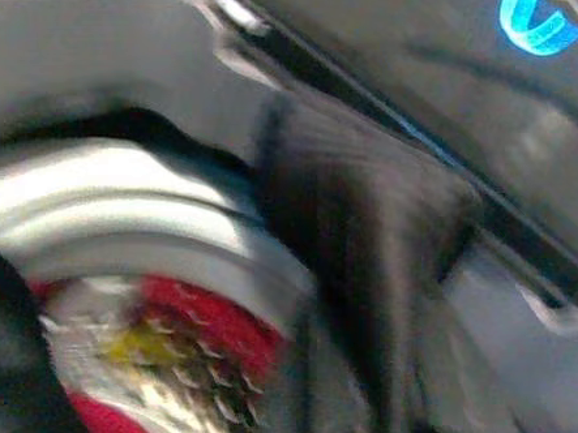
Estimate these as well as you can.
[request] How long is the blue light?
1: 8 cm
2: 5 cm
3: 12 cm
[reply] 2
[request] How far into the scene is the blue light, counting from the camera?
1: 84 cm
2: 53 cm
3: 33 cm
4: 21 cm
[reply] 3
